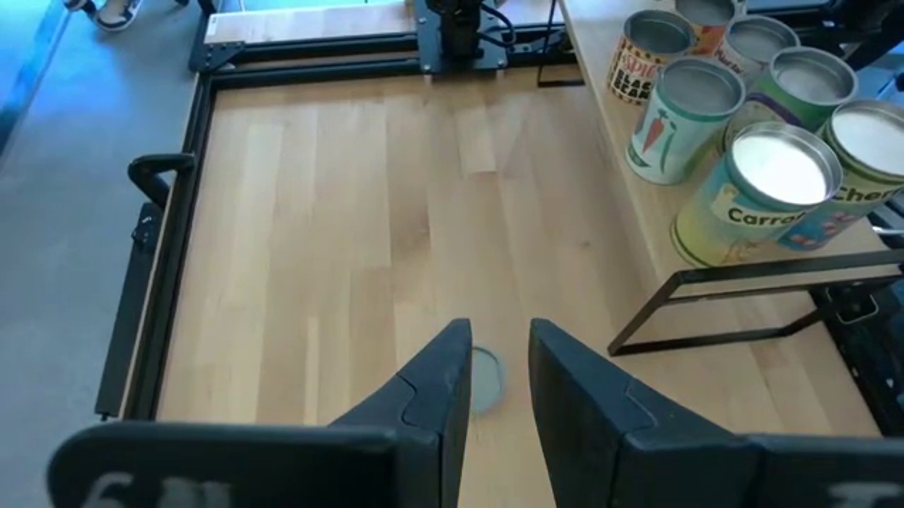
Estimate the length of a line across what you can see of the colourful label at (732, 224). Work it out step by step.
Real size ≈ 5.7 cm
Edge pixels: (695, 195), (760, 247)
Apparent size = √((760 − 695)² + (247 − 195)²) = 83 px
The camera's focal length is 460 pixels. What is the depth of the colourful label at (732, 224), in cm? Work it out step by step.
Distance = focal length × real size ÷ apparent size = 460 × 5.7 ÷ 83 = 31.6 cm
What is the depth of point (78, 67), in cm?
191.9
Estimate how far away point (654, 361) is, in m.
0.480
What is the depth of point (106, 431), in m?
0.035
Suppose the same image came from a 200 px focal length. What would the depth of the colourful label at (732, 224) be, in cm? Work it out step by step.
Distance = focal length × real size ÷ apparent size = 200 × 5.7 ÷ 83 = 13.7 cm
